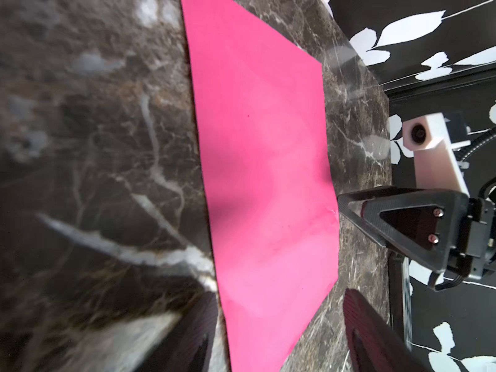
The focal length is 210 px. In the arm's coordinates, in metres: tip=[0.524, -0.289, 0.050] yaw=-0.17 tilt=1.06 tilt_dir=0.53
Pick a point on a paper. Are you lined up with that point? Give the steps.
Paper: at (258, 89)
Going straight down, the gripper lands at: (236, 286)
Offset right in the image ≈ 0.009 m
Offset up in the image ≈ 0.107 m
Image right, in the arm's axes = (cos(yaw), sin(yaw)) = (cos(-0.17), sin(-0.17)) = (0.986, -0.169)
Image up, in the arm's axes = (-sin(yaw), cos(yaw)) = (0.169, 0.986)
Move = offset right × image right + offset up × image up = 0.009 × (0.986, -0.169) + 0.107 × (0.169, 0.986) = (0.027, 0.104) m
New position = tip + move = (0.524, -0.289) + (0.027, 0.104) = (0.551, -0.185) m
Length of the move = √(0.027² + 0.104²) = 0.107 m
Lined up (within 0.02 m)? 0.107 ≥ 0.02, so no
